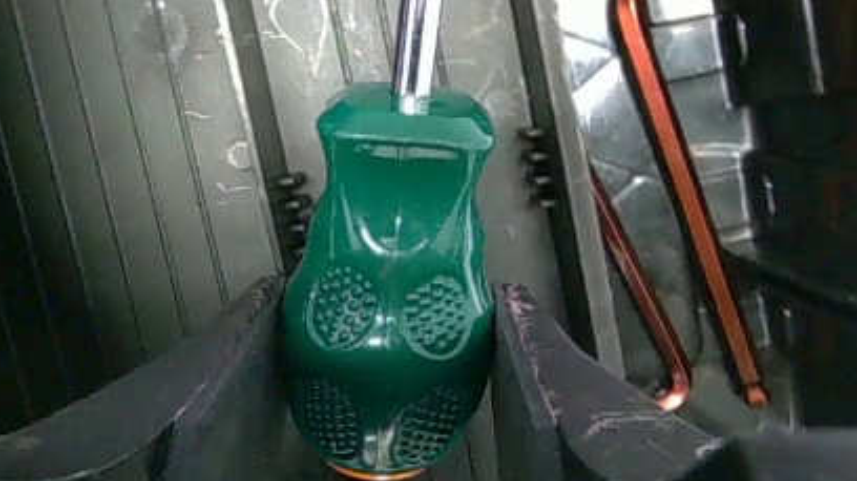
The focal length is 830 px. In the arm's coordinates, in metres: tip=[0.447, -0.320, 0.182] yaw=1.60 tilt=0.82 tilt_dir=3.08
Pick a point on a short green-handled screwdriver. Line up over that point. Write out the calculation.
Short green-handled screwdriver: at (389, 246)
Going straight down, the gripper lands at: (391, 300)
Gap right in the picture ≈ -0.002 m
Gap up in the picture ≈ 0.013 m
Picture right, in the arm's axes = (cos(yaw), sin(yaw)) = (cos(1.60), sin(1.60)) = (-0.029, 1.000)
Picture up, in the arm's axes = (-sin(yaw), cos(yaw)) = (-1.000, -0.029)
Move = gap right × picture right + gap up × picture up = -0.002 × (-0.029, 1.000) + 0.013 × (-1.000, -0.029) = (-0.013, -0.002) m
New position = tip + move = (0.447, -0.320) + (-0.013, -0.002) = (0.434, -0.322) m
Distance to move = √((-0.013)² + (-0.002)²) = 0.013 m
Already lined up (within 0.02 m)? 0.013 < 0.02, so yes
